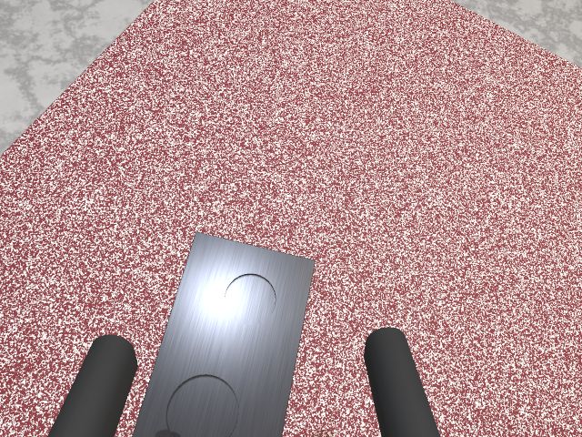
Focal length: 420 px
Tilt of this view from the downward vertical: 22 deg
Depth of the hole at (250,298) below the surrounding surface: 0.004 m
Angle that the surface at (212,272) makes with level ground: 0 deg
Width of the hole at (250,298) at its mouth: 0.036 m
